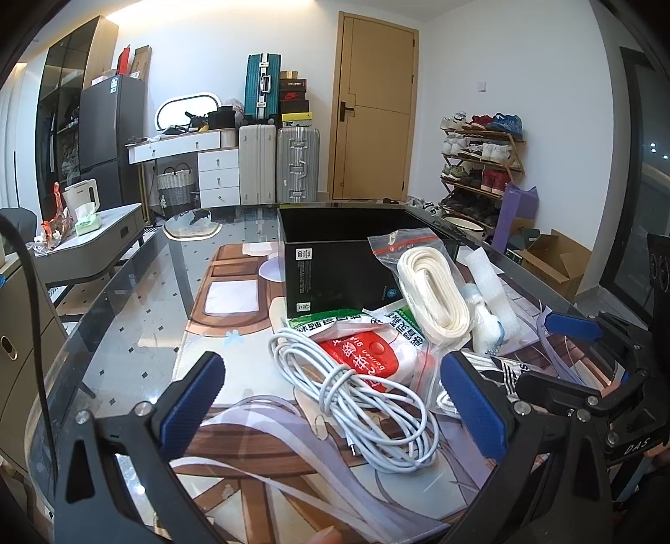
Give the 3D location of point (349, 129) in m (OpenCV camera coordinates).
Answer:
(0.154, -1.505, 2.288)

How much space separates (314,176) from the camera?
1987mm

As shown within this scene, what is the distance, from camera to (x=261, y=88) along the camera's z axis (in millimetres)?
1546

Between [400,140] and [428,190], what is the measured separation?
2.124 ft

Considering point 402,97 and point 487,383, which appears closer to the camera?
point 487,383

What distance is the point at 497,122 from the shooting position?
1.180 m

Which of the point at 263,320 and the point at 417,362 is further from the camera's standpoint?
the point at 263,320

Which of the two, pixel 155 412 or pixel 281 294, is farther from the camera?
pixel 281 294

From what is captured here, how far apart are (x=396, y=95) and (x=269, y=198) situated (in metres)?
1.768

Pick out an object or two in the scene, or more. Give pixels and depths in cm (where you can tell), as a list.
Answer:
- glass table (126, 335)
- coiled white cable (369, 410)
- cardboard box (553, 260): 105.9 cm
- white foam wrap (490, 285): 20.8 cm
- red-and-white packet (369, 360): 16.3 cm
- black open box (339, 268): 21.9 cm

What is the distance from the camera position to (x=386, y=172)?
8.588 ft

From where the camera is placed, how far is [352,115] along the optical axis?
2218 mm

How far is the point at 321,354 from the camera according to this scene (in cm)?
14.6

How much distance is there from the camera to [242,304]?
0.810 feet

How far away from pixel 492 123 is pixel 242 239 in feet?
5.511

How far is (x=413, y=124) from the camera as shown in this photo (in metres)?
2.383

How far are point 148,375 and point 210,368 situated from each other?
0.362 ft

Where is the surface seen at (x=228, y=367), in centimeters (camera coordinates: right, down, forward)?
(-8.0, 6.7, 17.4)
